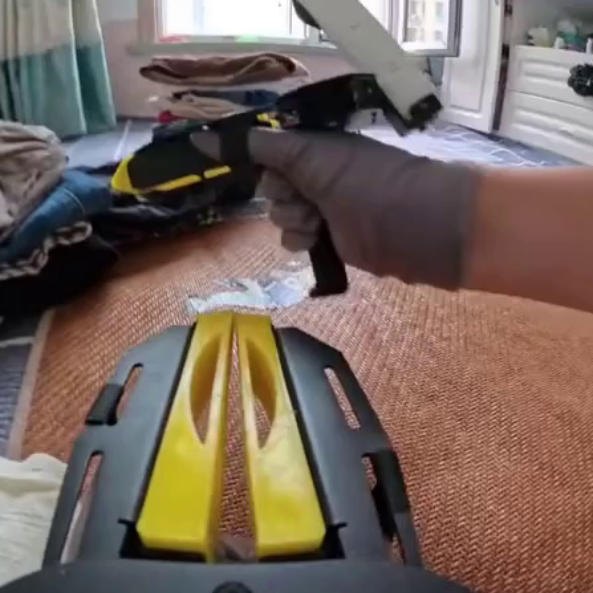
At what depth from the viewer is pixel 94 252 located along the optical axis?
1.357 feet

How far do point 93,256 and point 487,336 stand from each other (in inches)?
19.02

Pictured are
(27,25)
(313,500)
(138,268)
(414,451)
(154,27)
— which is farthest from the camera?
(154,27)

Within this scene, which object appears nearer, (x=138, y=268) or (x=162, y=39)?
(x=138, y=268)

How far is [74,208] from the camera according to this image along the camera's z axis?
37.1cm

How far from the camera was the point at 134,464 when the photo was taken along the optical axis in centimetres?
6.7

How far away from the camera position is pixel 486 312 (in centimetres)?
45.8

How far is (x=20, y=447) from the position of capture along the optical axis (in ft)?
0.73

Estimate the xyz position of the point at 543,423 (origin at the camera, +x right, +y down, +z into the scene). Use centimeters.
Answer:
(23.6, 11.4, 30.0)

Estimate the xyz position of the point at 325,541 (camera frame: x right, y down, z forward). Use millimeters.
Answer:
(7, 47, 62)

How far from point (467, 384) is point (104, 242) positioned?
437 mm

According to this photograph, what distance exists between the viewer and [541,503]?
22.7cm

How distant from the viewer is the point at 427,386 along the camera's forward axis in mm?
327

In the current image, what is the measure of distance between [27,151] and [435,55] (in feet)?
8.76

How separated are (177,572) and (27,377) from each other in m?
0.34

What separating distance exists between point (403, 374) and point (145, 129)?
1.85m

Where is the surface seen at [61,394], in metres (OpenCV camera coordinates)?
(-0.203, 0.086, 0.275)

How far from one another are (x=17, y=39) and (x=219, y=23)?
132.2 cm

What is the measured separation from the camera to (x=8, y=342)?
323 millimetres

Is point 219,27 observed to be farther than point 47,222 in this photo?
Yes

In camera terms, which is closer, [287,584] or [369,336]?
[287,584]

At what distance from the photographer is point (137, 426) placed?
0.07m

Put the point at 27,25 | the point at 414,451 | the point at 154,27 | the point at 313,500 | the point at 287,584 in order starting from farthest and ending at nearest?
1. the point at 154,27
2. the point at 27,25
3. the point at 414,451
4. the point at 313,500
5. the point at 287,584
